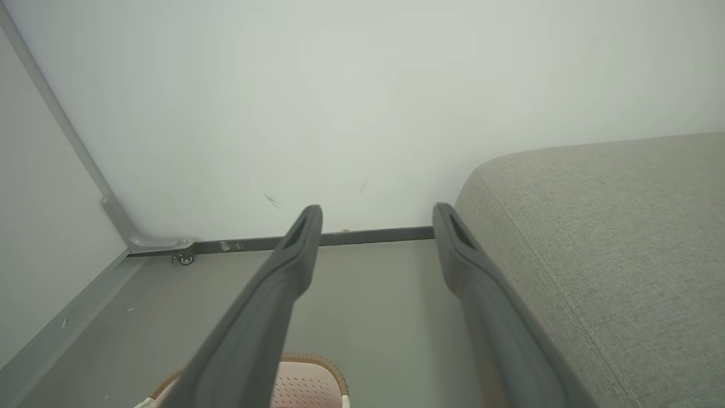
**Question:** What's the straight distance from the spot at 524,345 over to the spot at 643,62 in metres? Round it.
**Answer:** Approximately 0.82 meters.

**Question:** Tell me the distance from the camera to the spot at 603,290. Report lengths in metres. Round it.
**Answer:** Estimated at 0.25 meters.

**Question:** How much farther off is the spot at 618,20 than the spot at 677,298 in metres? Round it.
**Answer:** About 0.30 meters further away.

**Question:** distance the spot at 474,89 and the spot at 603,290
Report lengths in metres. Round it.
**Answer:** approx 0.52 meters

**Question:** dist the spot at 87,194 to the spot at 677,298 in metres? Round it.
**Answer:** It comes to 1.20 meters.

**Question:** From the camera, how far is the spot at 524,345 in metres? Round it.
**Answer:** That's 0.06 meters.

